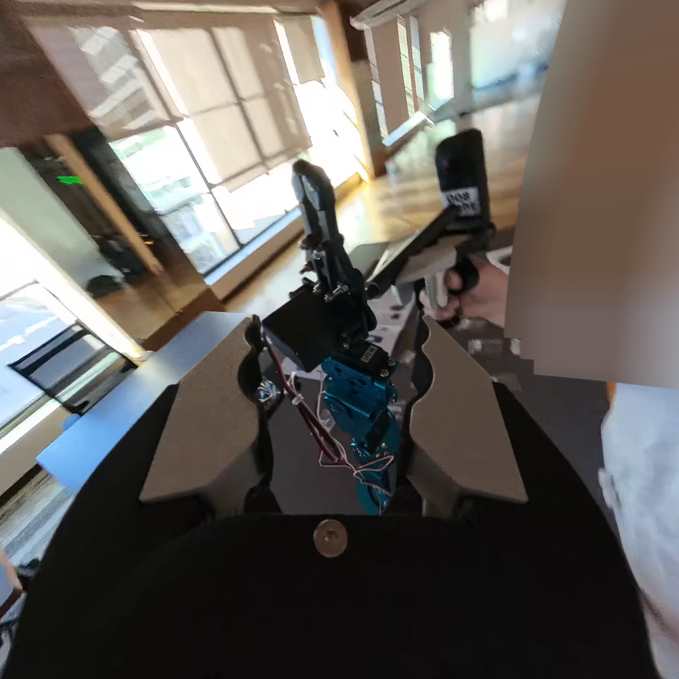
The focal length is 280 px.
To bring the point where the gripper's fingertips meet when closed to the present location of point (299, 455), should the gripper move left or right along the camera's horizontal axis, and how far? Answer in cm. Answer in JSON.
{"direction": "left", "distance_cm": 7.6}

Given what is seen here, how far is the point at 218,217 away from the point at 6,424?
3.08m

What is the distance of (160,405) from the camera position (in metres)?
0.08

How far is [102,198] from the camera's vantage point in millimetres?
2342

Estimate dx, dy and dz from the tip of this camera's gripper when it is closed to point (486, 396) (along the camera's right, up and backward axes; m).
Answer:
(0.044, -0.031, 0.069)

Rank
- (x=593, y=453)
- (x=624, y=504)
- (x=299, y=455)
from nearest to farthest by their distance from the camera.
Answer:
(x=624, y=504), (x=593, y=453), (x=299, y=455)

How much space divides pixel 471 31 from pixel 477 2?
1.033 ft

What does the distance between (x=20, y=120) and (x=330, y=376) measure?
338.1 cm

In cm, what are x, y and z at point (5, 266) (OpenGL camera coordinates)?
(-276.0, 60.4, -235.6)

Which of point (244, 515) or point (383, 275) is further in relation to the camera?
point (383, 275)

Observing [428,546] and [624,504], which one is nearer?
[428,546]

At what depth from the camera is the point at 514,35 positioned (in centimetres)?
460.7

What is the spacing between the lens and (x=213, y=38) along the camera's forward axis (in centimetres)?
357.2

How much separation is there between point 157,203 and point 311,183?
4073 millimetres

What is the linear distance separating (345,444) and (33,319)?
3408mm

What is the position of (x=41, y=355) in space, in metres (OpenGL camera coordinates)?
(-1.875, -0.101, -1.792)

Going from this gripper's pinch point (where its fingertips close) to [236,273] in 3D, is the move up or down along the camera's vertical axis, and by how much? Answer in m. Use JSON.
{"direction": "up", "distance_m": 0.885}

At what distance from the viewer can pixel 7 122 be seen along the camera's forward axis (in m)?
2.03

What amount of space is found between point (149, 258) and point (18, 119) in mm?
1163

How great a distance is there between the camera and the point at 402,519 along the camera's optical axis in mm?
53

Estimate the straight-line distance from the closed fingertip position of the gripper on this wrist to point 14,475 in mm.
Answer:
3557

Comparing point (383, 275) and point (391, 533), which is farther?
point (383, 275)

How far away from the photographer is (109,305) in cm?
245.0

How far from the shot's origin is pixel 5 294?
2366mm

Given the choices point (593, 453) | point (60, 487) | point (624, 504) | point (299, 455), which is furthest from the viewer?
point (60, 487)

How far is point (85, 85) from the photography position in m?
2.55

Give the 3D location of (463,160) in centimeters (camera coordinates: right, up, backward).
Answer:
(12.1, 17.5, -27.8)
